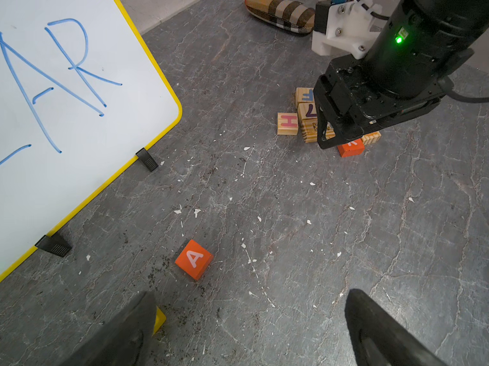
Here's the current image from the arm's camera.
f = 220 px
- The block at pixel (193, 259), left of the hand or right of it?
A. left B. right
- A
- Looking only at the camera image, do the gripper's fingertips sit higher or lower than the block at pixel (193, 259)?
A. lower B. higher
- A
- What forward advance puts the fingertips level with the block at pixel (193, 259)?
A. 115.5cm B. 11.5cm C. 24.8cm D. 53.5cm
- B
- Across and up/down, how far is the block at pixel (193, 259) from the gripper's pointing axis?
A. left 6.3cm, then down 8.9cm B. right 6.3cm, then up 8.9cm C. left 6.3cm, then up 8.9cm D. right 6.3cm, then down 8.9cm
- A
